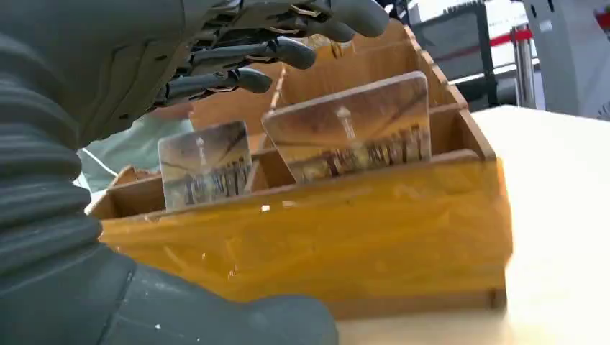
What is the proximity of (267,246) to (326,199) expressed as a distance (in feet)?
0.121

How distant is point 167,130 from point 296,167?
806 mm

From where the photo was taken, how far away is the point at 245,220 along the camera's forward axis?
0.142 meters

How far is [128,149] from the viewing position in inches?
31.72

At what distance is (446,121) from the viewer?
0.468 feet

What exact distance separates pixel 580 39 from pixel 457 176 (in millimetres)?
1304

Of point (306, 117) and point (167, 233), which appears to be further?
point (167, 233)

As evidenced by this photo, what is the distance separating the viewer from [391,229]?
131 mm

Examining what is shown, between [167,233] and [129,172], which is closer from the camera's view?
[167,233]

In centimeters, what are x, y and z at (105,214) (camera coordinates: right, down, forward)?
(-12.2, 2.4, 18.2)

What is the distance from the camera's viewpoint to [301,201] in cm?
13.4

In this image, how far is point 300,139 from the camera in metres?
0.118

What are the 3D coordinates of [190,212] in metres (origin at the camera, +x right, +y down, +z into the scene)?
(-0.058, 0.019, 0.149)

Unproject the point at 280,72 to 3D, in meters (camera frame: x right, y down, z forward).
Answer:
(-0.026, -0.088, 0.269)

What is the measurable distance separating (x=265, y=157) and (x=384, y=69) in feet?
0.440

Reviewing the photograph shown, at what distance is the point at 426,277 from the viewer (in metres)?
0.135

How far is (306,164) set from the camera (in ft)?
0.419

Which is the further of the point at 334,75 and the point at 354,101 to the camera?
the point at 334,75

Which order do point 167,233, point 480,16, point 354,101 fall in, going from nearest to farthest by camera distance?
point 354,101 → point 167,233 → point 480,16

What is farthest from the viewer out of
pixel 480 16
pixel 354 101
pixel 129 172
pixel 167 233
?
pixel 480 16

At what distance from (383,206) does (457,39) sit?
4.392 ft

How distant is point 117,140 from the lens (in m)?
0.789

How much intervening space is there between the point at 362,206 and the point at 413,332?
60 mm
